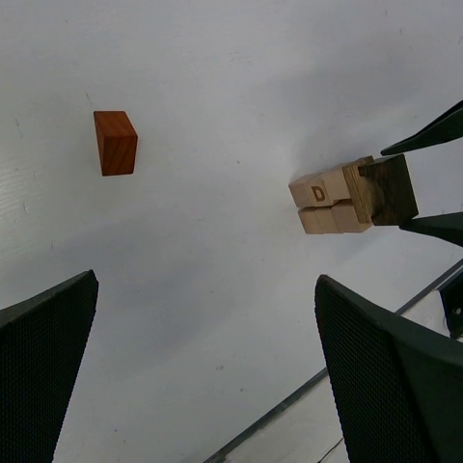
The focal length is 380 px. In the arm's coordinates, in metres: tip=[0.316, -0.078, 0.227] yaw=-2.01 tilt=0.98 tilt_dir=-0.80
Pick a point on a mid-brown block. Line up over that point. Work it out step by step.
Mid-brown block: pixel (118, 139)
Where the gripper would land: (102, 255)
Gap right in the image: about 0.006 m
Gap up in the image: about 0.101 m
Image right, in the arm's axes = (cos(yaw), sin(yaw)) = (cos(-2.01), sin(-2.01)) = (-0.425, -0.905)
Image up, in the arm's axes = (-sin(yaw), cos(yaw)) = (0.905, -0.425)
Move = gap right * image right + gap up * image up = 0.006 * (-0.425, -0.905) + 0.101 * (0.905, -0.425) = (0.089, -0.048) m
New position = tip + move = (0.316, -0.078) + (0.089, -0.048) = (0.405, -0.126) m
Distance to move = sqrt(0.089^2 + (-0.048)^2) = 0.101 m
Lined up before moving (within 0.02 m)? 0.101 >= 0.02, so no
